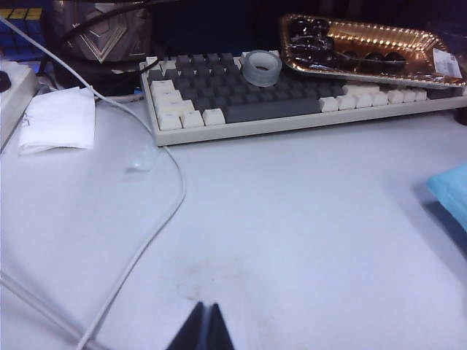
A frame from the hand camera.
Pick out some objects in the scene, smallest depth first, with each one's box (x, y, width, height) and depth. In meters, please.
white cable: [0, 271, 107, 79], 0.218 m
light blue pouch: [428, 164, 39, 66], 0.292 m
crumpled clear plastic: [127, 142, 33, 31], 0.327 m
white folded paper: [19, 88, 76, 67], 0.352 m
mechanical keyboard: [142, 52, 325, 94], 0.355 m
clear tape roll: [242, 50, 40, 37], 0.385 m
metallic container: [53, 0, 99, 63], 0.387 m
black cable: [96, 47, 70, 55], 0.425 m
gold plastic tray: [280, 15, 187, 74], 0.458 m

